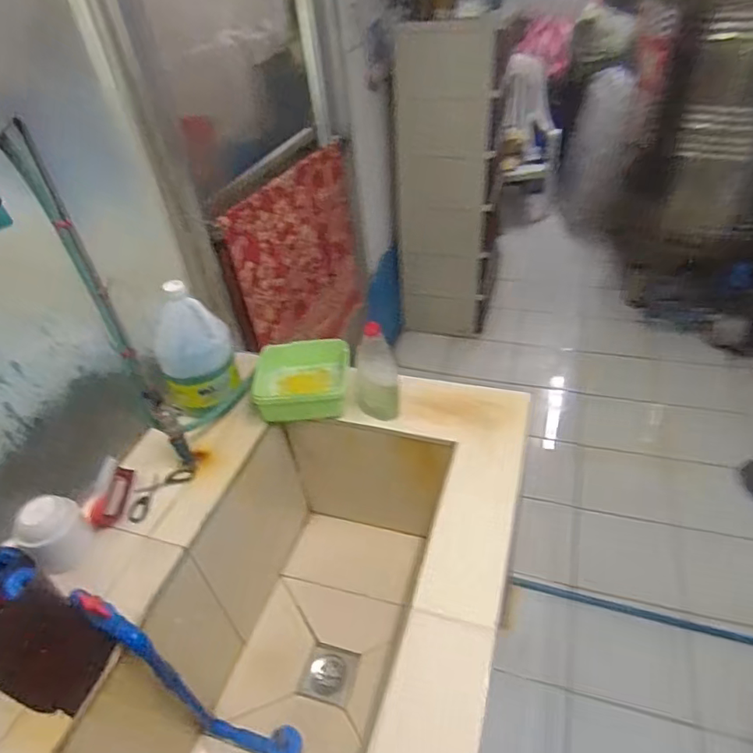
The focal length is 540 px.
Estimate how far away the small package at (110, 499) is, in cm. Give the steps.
Opposite edges: (134, 471), (89, 523)
Actual span across the line of sight ≈ 12.8 cm
Span in the image = √((134 − 89)² + (523 − 471)²) = 69 px
Depth = focal length × actual span / span in the image = 540 × 12.8 / 69 = 100.2 cm
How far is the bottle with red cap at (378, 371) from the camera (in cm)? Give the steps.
Opposite edges: (377, 323), (377, 419)
Actual span across the line of sight ≈ 19.5 cm
Span in the image = 419 − 323 = 96 px
Depth = focal length × actual span / span in the image = 540 × 19.5 / 96 = 109.7 cm
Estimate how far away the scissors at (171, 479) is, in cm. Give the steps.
Opposite edges: (130, 522), (195, 467)
Actual span across the line of sight ≈ 16.3 cm
Span in the image = √((195 − 130)² + (522 − 467)²) = 85 px
Depth = focal length × actual span / span in the image = 540 × 16.3 / 85 = 103.6 cm
